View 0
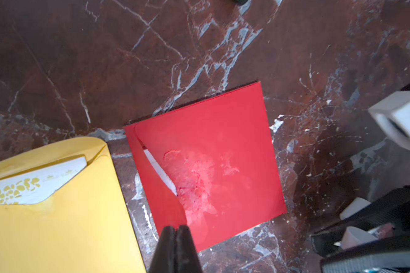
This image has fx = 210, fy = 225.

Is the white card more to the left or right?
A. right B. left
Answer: B
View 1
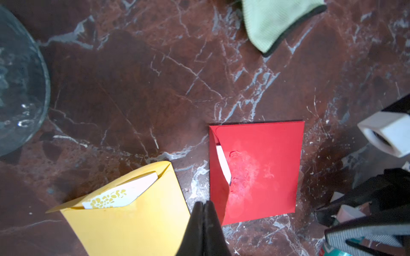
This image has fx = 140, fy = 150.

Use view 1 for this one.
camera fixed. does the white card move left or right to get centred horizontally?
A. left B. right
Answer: B
